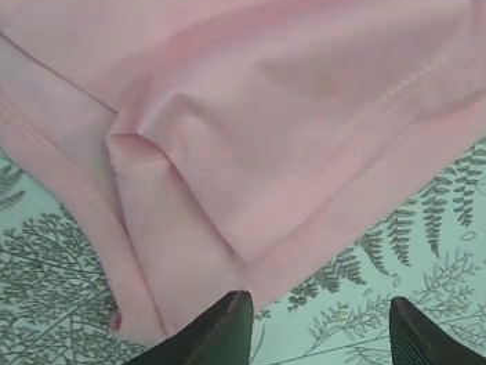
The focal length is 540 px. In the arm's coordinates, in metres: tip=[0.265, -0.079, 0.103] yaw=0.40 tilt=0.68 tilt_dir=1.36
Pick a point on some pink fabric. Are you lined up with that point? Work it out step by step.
Pink fabric: at (231, 82)
Where the gripper would land if lowered vertically: (239, 229)
Error right in the picture: about -0.004 m
Error up in the picture: about 0.056 m
Picture right, in the arm's axes = (cos(yaw), sin(yaw)) = (cos(0.40), sin(0.40)) = (0.921, 0.389)
Picture up, in the arm's axes = (-sin(yaw), cos(yaw)) = (-0.389, 0.921)
Move = error right * picture right + error up * picture up = -0.004 * (0.921, 0.389) + 0.056 * (-0.389, 0.921) = (-0.025, 0.050) m
Goal = tip + move = (0.265, -0.079) + (-0.025, 0.050) = (0.240, -0.029) m
Length of the move = sqrt((-0.025)^2 + 0.050^2) = 0.056 m
Lined up (within 0.02 m)? 0.056 >= 0.02, so no
